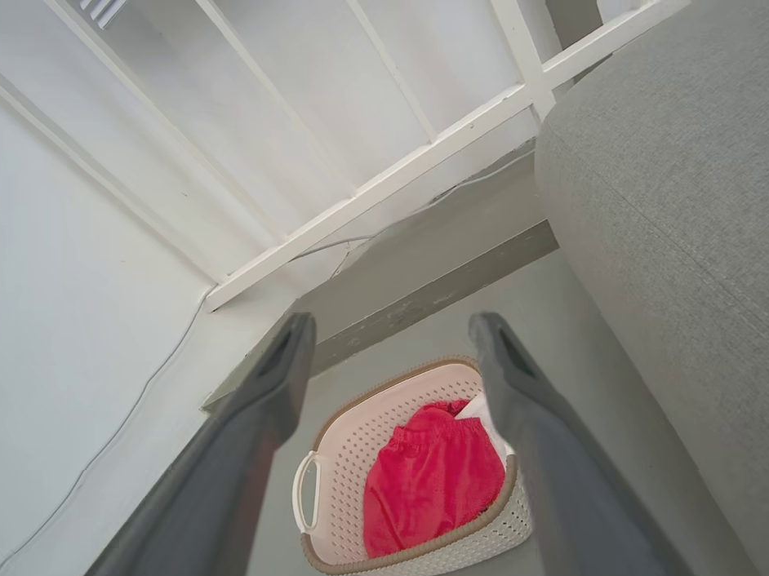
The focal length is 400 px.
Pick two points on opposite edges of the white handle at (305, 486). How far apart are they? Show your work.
Physical span: about 9.9 cm
Edge pixels: (303, 533), (308, 452)
Span in pixels = sqrt((308 - 303)^2 + (533 - 452)^2) = 81 px
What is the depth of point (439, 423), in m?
0.538
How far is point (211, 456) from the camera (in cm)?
6.8
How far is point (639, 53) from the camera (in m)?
0.367
